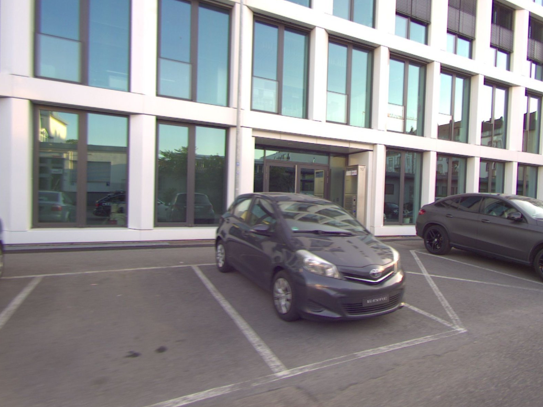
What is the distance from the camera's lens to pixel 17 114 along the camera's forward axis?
26.1ft

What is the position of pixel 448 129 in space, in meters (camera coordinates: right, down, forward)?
(7.53, -3.02, 13.95)

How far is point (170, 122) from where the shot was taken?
9582mm

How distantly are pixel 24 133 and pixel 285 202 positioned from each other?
6.82 m

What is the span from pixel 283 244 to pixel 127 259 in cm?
413

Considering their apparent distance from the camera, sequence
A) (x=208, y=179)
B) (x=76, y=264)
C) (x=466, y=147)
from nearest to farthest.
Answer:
1. (x=76, y=264)
2. (x=466, y=147)
3. (x=208, y=179)

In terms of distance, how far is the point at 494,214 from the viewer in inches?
299

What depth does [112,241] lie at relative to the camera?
8.84 meters

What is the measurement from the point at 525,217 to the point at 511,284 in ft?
5.33

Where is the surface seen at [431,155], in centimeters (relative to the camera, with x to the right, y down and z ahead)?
(637, -184, 1317)

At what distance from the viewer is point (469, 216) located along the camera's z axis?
8026mm

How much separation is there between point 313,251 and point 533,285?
5076 millimetres

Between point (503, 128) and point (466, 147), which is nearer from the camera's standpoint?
point (466, 147)

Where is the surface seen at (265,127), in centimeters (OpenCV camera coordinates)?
(-18, -225, 1040)

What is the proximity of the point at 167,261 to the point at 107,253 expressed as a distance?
1.55 m

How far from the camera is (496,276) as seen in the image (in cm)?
661

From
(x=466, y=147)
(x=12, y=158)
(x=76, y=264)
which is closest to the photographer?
(x=76, y=264)

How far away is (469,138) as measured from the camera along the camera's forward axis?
563 inches

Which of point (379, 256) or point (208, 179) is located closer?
point (379, 256)

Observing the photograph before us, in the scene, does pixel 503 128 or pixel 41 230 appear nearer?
pixel 41 230

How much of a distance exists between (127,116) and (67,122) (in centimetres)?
135

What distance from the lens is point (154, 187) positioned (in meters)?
9.50

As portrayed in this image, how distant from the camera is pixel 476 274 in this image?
6.78 metres
